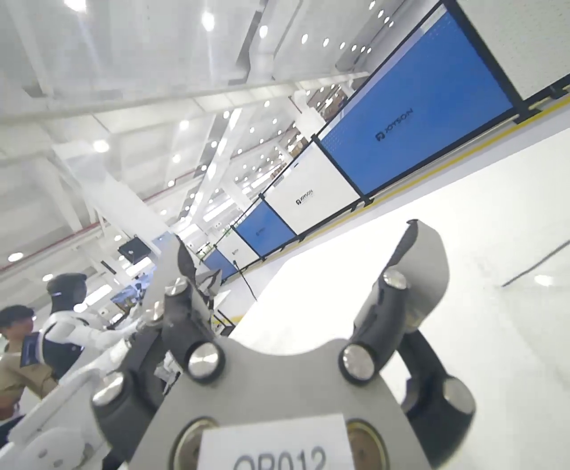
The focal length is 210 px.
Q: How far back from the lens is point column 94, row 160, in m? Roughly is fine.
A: 4.36 metres
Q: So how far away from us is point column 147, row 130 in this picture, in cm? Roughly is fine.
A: 507 centimetres
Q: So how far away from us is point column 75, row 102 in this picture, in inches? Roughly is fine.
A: 164 inches
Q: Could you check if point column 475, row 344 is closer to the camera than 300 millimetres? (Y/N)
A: Y
